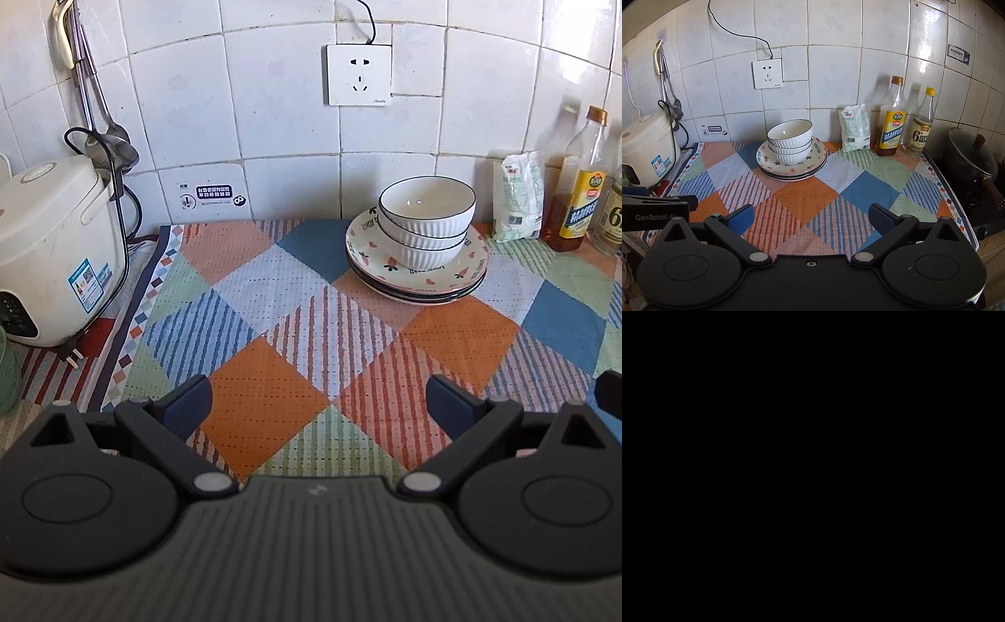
what depth is the white packet seen at (855, 128) at
Round it. Roughly 54 centimeters
does pixel (880, 107) exceed 70 centimeters in distance from the camera Nope
Pixel (762, 120) nearer to the lens than pixel (850, 188)? Nope
